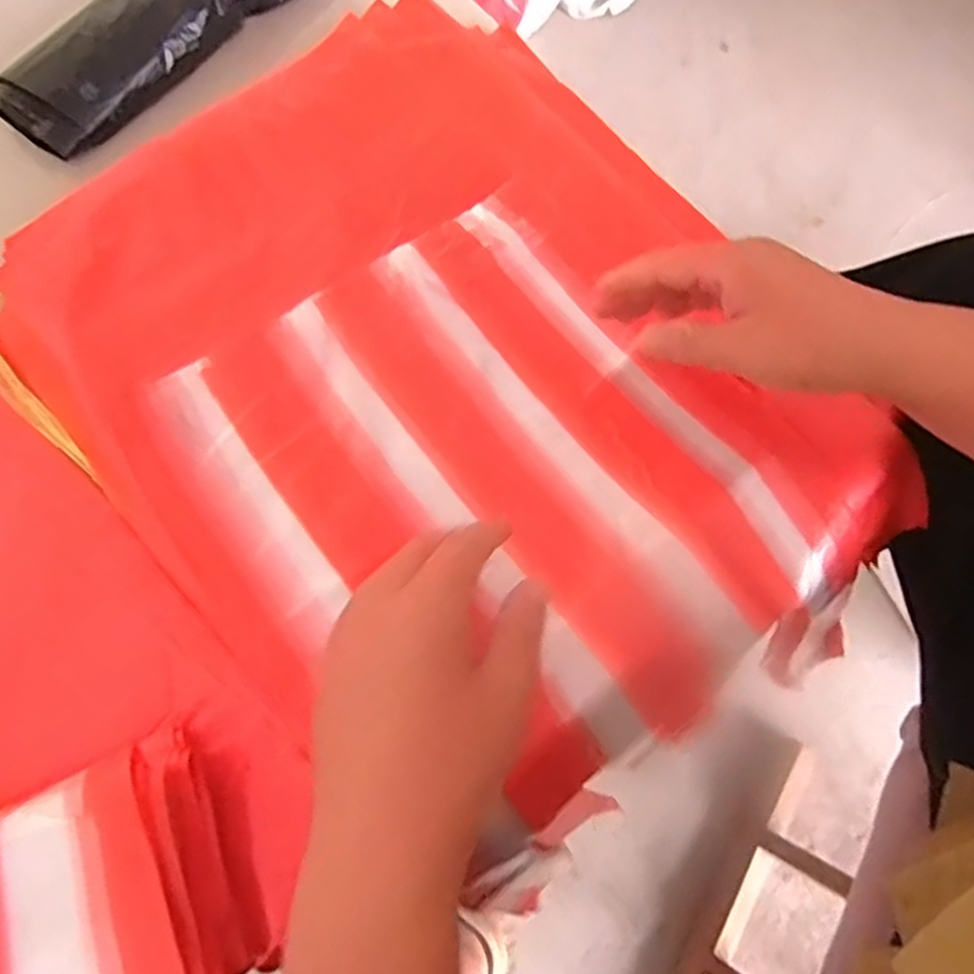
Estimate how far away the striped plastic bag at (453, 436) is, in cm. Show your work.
Edge pixels: (140, 409), (888, 422)
Real size ≈ 43.9 cm
Apparent size = √((888 - 140)² + (422 - 409)²) = 748 px
Focal length ≈ 730 px
Distance = focal length × real size / apparent size = 730 × 43.9 / 748 = 42.8 cm
